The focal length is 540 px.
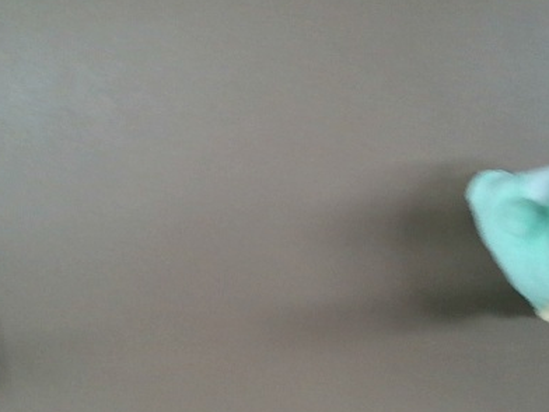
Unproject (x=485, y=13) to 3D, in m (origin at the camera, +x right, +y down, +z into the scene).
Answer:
(0.164, -0.149, 0.433)

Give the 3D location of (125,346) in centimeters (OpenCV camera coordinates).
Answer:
(-13.0, 12.3, 46.4)

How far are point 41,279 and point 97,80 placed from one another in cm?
17.3

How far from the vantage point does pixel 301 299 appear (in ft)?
1.506

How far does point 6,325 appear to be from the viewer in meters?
0.462

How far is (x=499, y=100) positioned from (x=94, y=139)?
0.327m

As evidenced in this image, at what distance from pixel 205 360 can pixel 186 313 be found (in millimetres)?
46

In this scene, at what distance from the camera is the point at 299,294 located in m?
0.458

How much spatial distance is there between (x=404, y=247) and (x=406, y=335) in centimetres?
7.8

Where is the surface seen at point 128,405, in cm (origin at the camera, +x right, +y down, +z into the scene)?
(-13.1, 17.9, 47.1)

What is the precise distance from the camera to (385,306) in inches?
18.08

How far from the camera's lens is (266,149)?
0.445 m

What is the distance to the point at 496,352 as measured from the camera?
0.464 meters

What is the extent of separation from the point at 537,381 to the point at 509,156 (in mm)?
202

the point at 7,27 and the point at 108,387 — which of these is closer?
the point at 7,27

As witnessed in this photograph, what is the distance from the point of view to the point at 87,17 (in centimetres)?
43.4

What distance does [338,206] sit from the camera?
0.450 m

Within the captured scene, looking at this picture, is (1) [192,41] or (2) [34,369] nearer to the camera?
(1) [192,41]

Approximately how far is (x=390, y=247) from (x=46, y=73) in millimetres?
311

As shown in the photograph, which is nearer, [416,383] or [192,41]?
[192,41]

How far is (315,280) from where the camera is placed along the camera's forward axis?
18.00 inches
